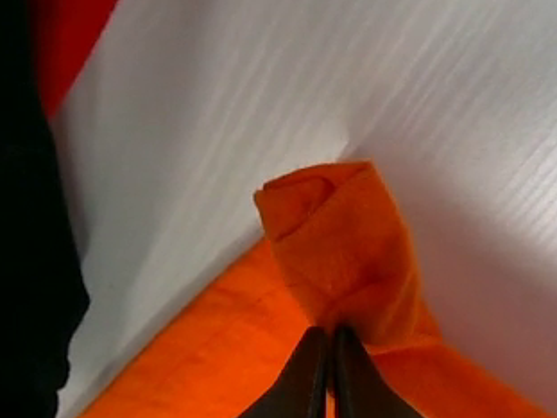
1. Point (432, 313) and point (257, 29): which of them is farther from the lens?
Point (432, 313)
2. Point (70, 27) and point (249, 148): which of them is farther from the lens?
Point (249, 148)
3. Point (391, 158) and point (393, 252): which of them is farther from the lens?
Point (391, 158)
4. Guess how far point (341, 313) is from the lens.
About 0.142 m
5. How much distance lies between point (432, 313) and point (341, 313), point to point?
About 0.070 m
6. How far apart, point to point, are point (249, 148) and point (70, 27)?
About 0.053 m
